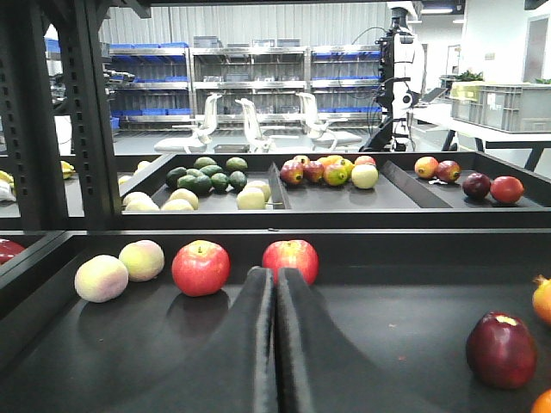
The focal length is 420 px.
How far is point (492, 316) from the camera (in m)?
0.526
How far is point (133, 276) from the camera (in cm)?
78.1
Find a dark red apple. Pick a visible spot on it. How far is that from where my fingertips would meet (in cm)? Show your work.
Where the fingertips would meet: pixel (273, 300), depth ≈ 12.0 cm
Dark red apple: pixel (501, 348), depth ≈ 49.4 cm
Ahead = object depth - fingertip depth = 49.4 - 12.0 = 37.4 cm
Right of the fingertips ≈ 26.3 cm
Down from the fingertips ≈ 14.8 cm
Straight-line distance = sqrt(ahead^2 + right^2 + down^2) = sqrt(37.4^2 + 26.3^2 + 14.8^2) = 48.1 cm
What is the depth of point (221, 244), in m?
0.845
